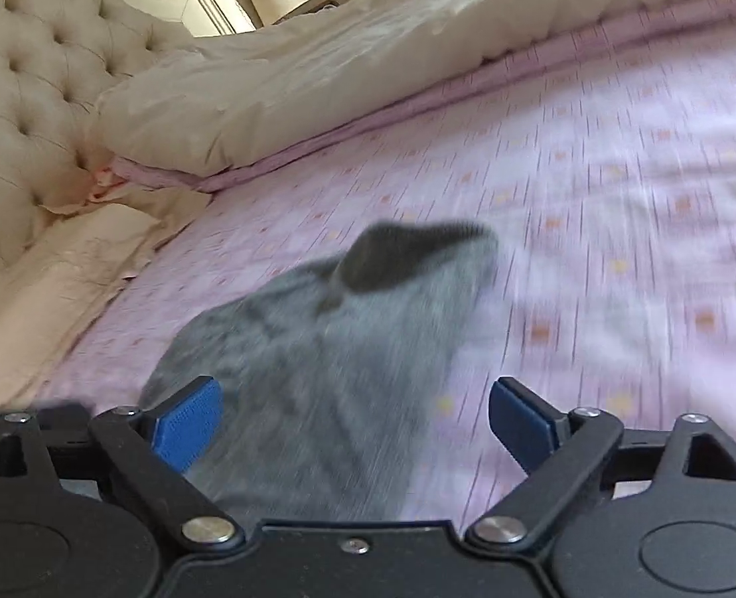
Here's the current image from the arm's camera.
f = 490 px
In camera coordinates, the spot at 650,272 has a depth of 0.224 m.
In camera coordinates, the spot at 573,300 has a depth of 0.241 m.
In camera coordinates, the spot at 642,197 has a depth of 0.265 m.
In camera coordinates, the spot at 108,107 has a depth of 0.799 m.
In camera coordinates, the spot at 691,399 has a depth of 0.167 m.
